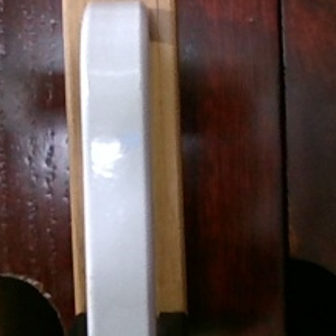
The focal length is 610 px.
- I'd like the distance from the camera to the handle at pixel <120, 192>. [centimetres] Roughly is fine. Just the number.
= 14
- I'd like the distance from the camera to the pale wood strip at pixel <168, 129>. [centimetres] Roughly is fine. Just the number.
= 16
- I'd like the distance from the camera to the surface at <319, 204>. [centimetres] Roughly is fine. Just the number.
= 16
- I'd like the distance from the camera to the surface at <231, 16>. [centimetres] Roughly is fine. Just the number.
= 16
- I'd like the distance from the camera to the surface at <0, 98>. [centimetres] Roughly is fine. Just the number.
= 17
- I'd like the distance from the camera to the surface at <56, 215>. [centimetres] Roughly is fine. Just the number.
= 17
